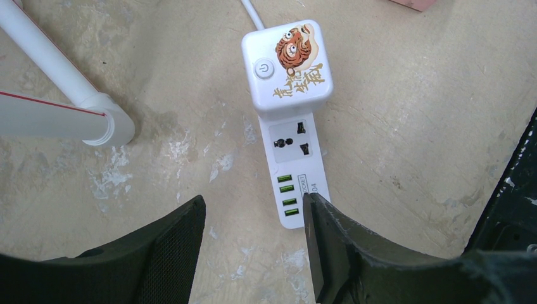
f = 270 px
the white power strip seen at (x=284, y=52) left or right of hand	Right.
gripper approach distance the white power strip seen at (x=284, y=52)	9.1 cm.
